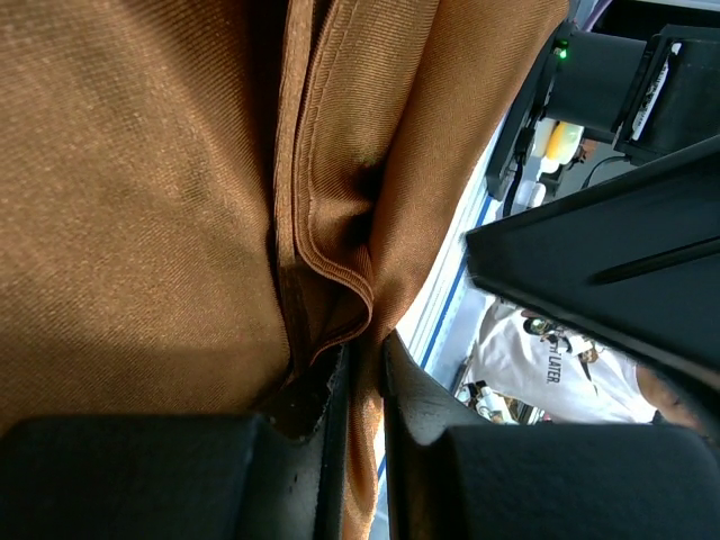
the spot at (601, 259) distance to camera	116 millimeters
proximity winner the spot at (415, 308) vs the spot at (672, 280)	the spot at (672, 280)
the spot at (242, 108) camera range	79 millimeters
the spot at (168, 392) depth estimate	87 millimeters
